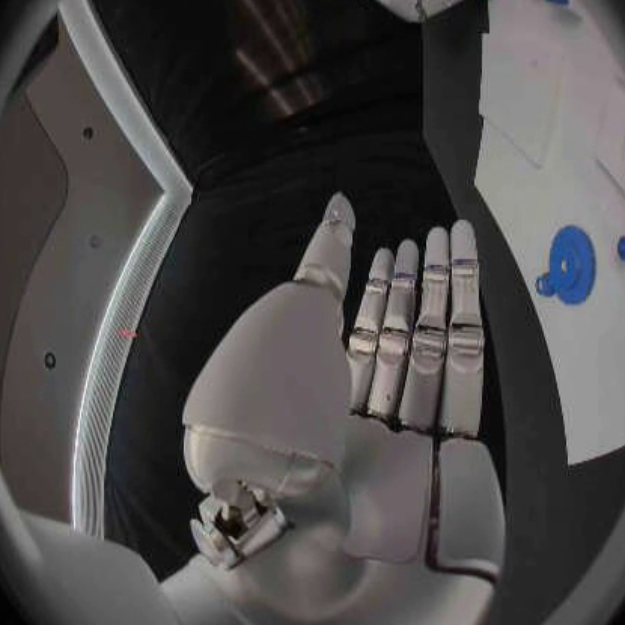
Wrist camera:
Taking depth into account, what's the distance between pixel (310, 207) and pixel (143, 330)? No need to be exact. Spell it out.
One hundred thirty-two centimetres.
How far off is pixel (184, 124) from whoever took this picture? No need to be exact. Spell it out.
One hundred twelve centimetres.
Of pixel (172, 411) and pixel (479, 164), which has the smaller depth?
Pixel (479, 164).
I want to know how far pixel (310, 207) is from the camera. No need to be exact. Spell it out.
Ninety-nine centimetres.
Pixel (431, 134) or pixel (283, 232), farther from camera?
Pixel (283, 232).
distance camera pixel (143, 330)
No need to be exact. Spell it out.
One hundred seventeen centimetres.
